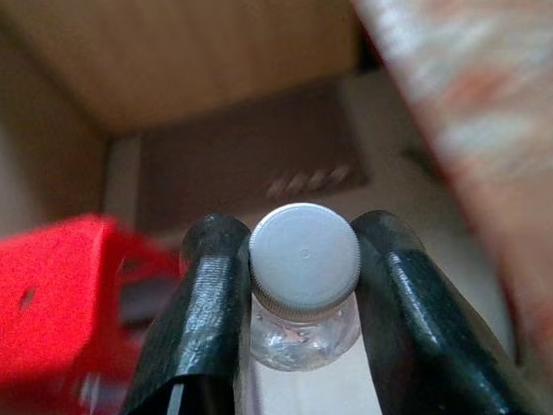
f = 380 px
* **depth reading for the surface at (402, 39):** 0.36 m
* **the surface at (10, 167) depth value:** 0.96 m
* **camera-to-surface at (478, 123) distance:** 0.29 m
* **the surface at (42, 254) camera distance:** 0.74 m
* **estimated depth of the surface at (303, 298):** 0.08 m
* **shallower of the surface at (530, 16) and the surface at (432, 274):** The surface at (432, 274)
